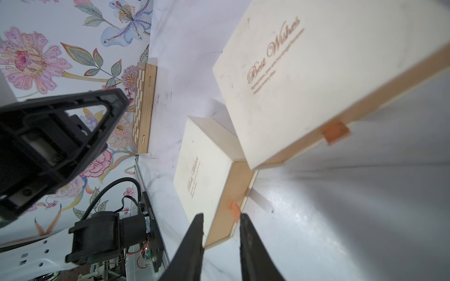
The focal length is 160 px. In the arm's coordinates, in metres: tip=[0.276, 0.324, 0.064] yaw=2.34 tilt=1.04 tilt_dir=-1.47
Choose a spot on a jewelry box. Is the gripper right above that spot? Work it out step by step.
Jewelry box: at (202, 170)
Where the gripper would land: (274, 207)
Offset right in the image ≈ -0.045 m
Offset up in the image ≈ 0.025 m
Image right, in the arm's axes = (cos(yaw), sin(yaw)) = (cos(2.34), sin(2.34)) = (-0.696, 0.718)
Image up, in the arm's axes = (-sin(yaw), cos(yaw)) = (-0.718, -0.696)
Move = offset right × image right + offset up × image up = -0.045 × (-0.696, 0.718) + 0.025 × (-0.718, -0.696) = (0.013, -0.050) m
New position = tip + move = (0.276, 0.324) + (0.013, -0.050) = (0.289, 0.274) m
Distance to move = √(0.013² + (-0.050)²) = 0.052 m
Lined up (within 0.02 m)? 0.052 ≥ 0.02, so no
